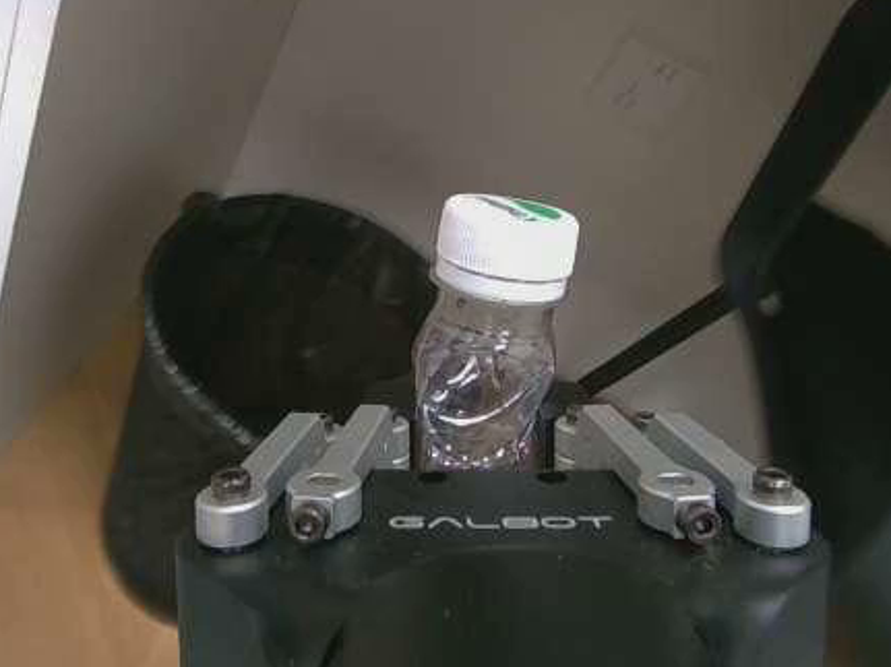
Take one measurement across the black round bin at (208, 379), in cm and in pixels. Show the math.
Physical size ≈ 25.2 cm
Edges: (112, 476), (367, 220)
Apparent size = √((367 - 112)² + (476 - 220)²) = 361 px
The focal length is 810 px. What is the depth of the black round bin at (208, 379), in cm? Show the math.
Depth = focal length × physical size / apparent size = 810 × 25.2 / 361 = 56.5 cm
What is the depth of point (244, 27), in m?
0.67
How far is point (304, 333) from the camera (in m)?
0.64
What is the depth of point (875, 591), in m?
0.34
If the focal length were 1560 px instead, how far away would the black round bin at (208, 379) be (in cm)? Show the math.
Depth = focal length × physical size / apparent size = 1560 × 25.2 / 361 = 108.9 cm
